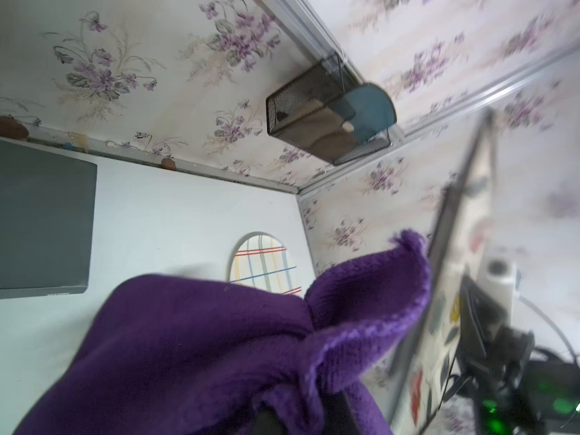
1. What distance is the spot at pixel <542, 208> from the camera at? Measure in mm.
I'd estimate 559 millimetres.
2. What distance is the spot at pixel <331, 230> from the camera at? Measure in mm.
I'd estimate 911 millimetres.
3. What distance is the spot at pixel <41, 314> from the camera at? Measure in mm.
I'd estimate 337 millimetres.
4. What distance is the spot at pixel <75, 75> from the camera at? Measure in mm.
I'd estimate 354 millimetres.
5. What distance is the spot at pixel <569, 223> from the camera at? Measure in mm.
I'd estimate 530 millimetres.
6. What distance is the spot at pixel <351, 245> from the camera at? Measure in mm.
I'd estimate 863 millimetres.
